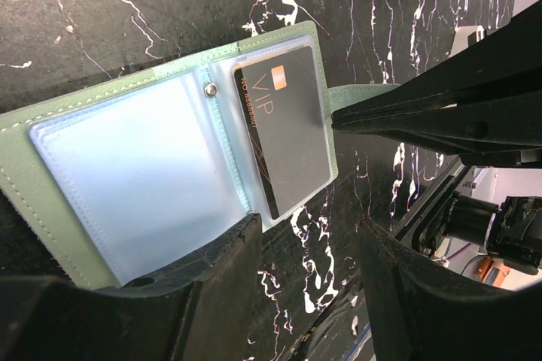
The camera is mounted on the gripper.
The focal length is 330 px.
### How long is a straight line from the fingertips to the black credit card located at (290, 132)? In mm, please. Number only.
57

